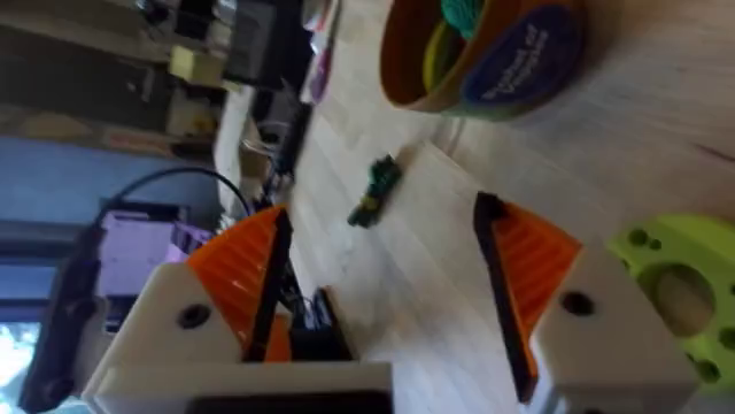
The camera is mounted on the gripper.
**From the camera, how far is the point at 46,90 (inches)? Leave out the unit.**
110.3

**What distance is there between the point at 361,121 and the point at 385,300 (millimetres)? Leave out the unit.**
265

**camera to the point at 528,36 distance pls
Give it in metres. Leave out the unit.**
0.268

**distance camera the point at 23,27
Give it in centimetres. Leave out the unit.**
268.5

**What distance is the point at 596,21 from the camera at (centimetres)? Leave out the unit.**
29.6

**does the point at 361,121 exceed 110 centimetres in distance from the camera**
no

